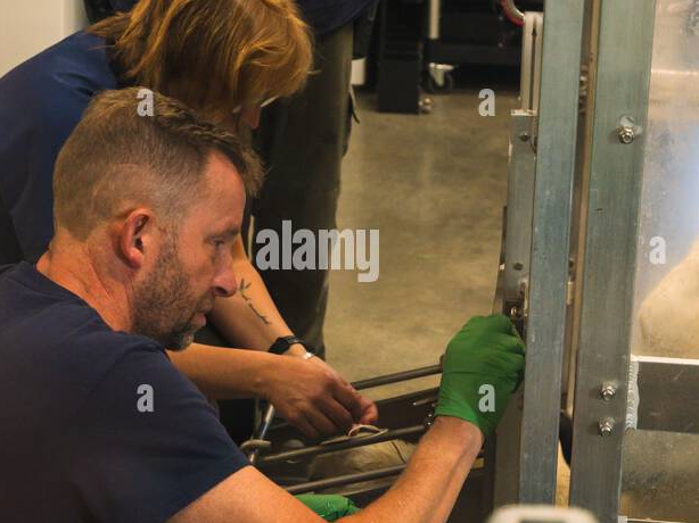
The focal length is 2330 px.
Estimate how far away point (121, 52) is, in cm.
260.7
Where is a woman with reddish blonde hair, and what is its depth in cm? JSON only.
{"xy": [11, 202], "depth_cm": 258.8}
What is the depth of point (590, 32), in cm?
183.2
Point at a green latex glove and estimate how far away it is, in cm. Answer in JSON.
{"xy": [480, 372], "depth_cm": 214.9}
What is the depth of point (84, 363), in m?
1.983
